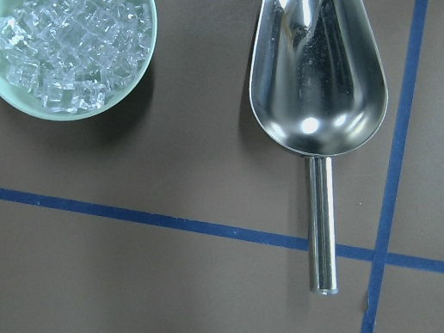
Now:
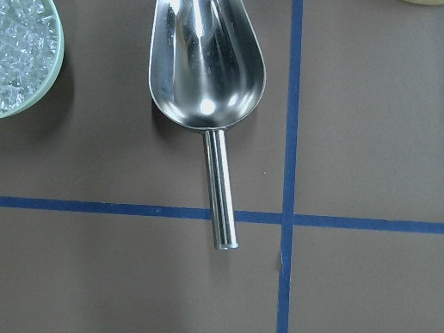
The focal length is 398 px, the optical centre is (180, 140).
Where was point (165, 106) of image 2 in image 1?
[265, 121]
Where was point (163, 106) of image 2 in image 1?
[264, 121]
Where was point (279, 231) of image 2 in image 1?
[368, 268]
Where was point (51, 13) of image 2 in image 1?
[142, 1]
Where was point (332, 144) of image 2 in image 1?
[440, 178]
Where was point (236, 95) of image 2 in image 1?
[345, 115]
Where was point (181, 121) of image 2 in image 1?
[282, 141]
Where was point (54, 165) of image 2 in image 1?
[124, 170]
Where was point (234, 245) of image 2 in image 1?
[335, 291]
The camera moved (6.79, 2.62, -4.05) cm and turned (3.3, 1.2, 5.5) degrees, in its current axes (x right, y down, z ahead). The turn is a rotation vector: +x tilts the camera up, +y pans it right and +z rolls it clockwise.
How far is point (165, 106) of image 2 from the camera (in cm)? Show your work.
Same point in image 1: (265, 121)
Lens distortion: small
Corrected for the turn = (265, 121) rotated by (-3.3, -1.2, -5.5) degrees = (255, 136)
Shift in x = 255 - 165 = 90 px
Pixels from centre = 255 - 180 = 75 px
Depth = (focal length × move right - pixels from centre × move ahead) / shift = (398 × 6.79 - 75 × (-4.05)) / 90 = (2702.42 - (-303.75)) / 90 = 3006.17 / 90 = 33.4 cm
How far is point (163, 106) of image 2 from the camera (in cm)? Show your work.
Same point in image 1: (264, 121)
Lens distortion: small
Corrected for the turn = (264, 121) rotated by (-3.3, -1.2, -5.5) degrees = (254, 136)
Shift in x = 254 - 163 = 91 px
Pixels from centre = 254 - 180 = 74 px
Depth = (focal length × move right - pixels from centre × move ahead) / shift = (398 × 6.79 - 74 × (-4.05)) / 91 = (2702.42 - (-299.7)) / 91 = 3002.12 / 91 = 33.0 cm
